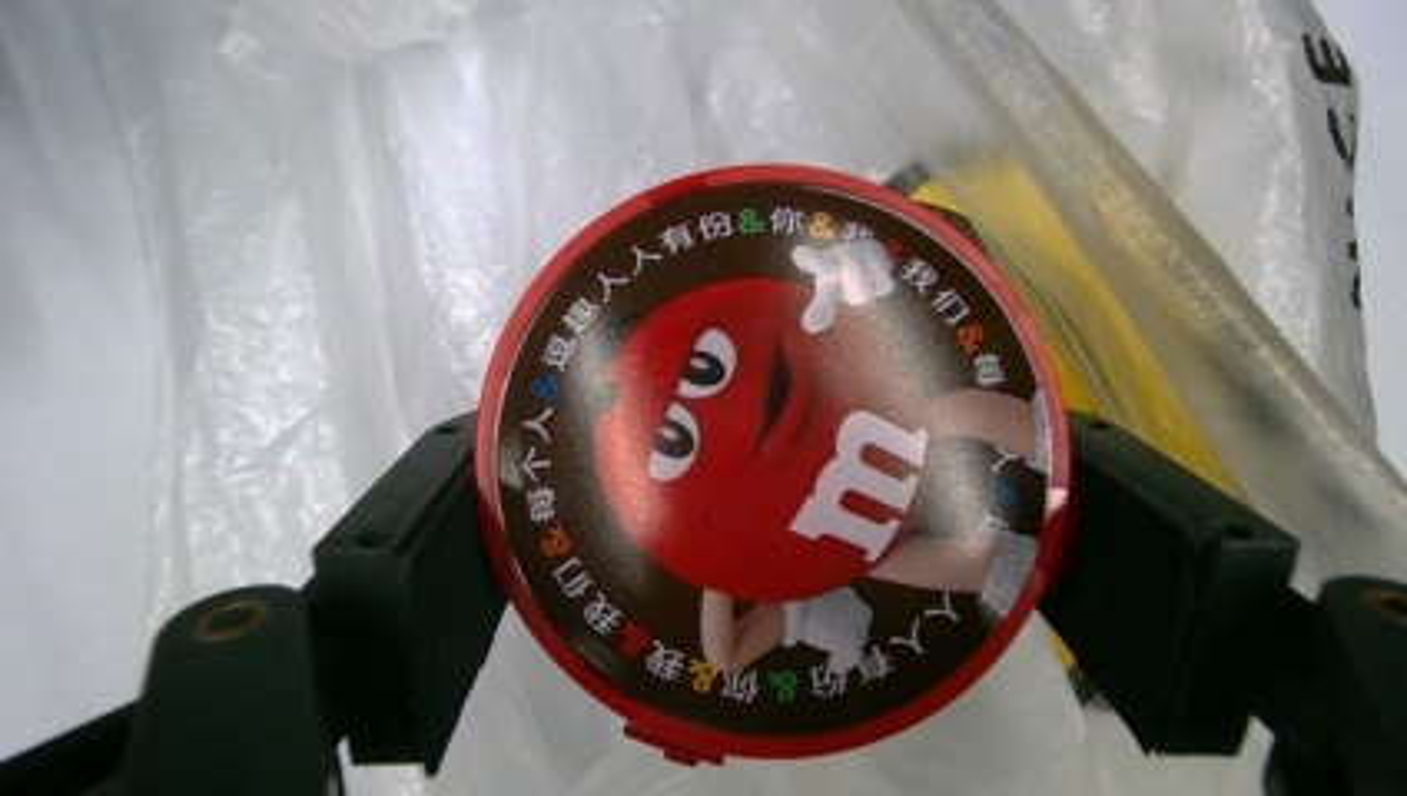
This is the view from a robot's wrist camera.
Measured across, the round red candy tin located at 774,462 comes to 6 centimeters.
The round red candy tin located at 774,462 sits 8 centimeters from the camera.
